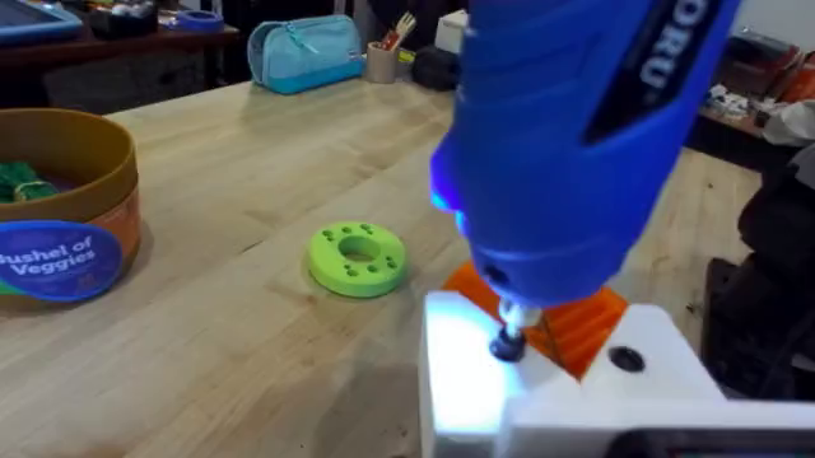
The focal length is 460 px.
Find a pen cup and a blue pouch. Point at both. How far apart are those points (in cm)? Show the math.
Pen cup: at (383, 59), depth ≈ 83.0 cm
Blue pouch: at (303, 51), depth ≈ 72.5 cm
Gap in the image plane ≈ 12.4 cm
Depth gap = 83.0 - 72.5 = 10.5 cm
Straight-line distance = √(gap in the image plane² + depth gap²) = √(12.4² + 10.5²) = 16.2 cm
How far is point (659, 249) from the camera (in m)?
0.54
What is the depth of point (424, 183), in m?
0.58
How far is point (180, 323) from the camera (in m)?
0.34
